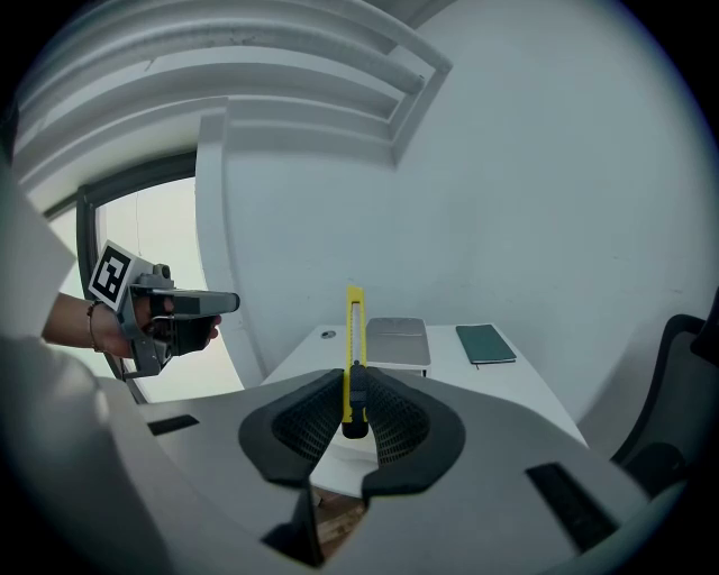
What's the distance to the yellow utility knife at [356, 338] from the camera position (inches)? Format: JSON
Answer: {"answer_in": 4.5}
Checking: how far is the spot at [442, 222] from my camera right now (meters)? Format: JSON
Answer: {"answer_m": 0.771}
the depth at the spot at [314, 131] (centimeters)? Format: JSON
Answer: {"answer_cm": 66.1}
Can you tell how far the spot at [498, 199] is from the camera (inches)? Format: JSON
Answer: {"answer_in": 20.5}
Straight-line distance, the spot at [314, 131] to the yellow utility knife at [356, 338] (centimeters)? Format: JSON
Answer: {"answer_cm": 99.4}
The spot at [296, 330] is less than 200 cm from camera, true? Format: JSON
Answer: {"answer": true}
